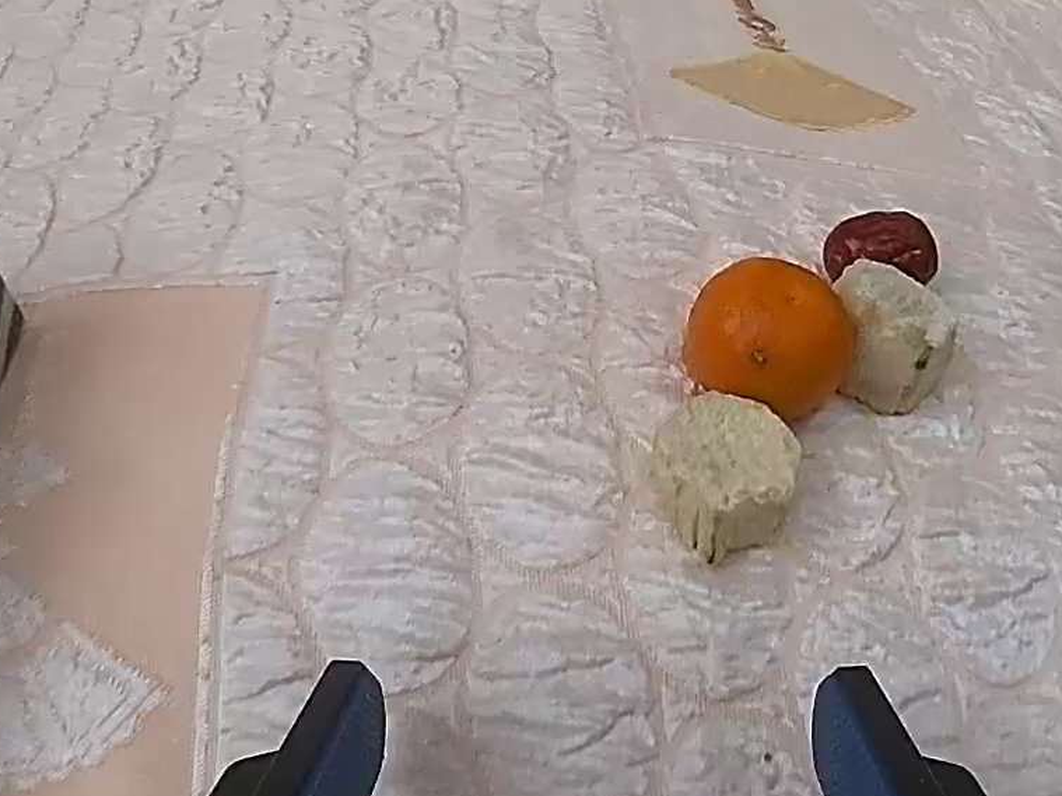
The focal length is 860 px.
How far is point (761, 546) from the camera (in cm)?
15.6
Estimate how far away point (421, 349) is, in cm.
17.3
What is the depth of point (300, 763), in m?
0.09
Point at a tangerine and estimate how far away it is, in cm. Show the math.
Location: (764, 330)
Edge pixels: (692, 303), (848, 364)
Apparent size = √((848 - 692)² + (364 - 303)²) = 168 px
Real size ≈ 3.2 cm
Distance from the camera = focal length × real size / apparent size = 860 × 3.2 / 168 = 16.4 cm
